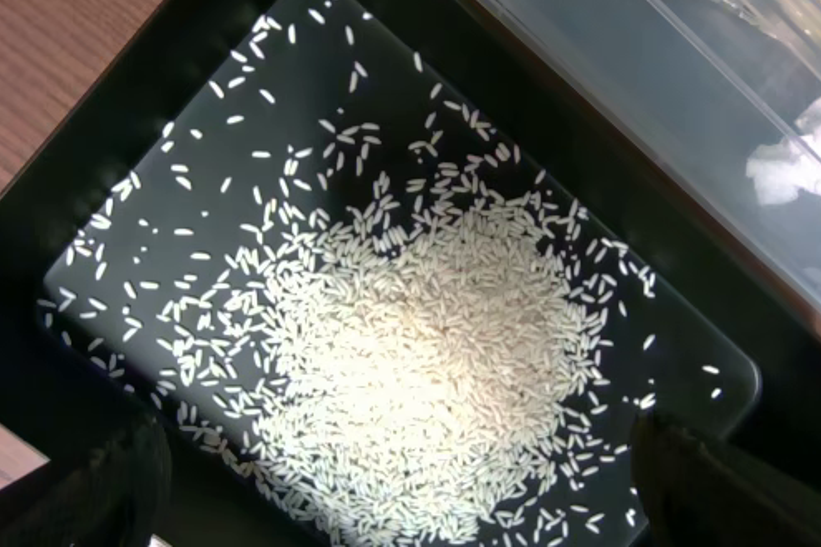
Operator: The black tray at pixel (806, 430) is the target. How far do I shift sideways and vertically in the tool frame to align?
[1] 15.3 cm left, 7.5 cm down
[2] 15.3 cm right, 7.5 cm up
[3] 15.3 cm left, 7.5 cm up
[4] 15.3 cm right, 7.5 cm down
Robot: [4]
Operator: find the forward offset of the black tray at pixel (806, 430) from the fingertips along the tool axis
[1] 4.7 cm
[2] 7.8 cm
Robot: [2]
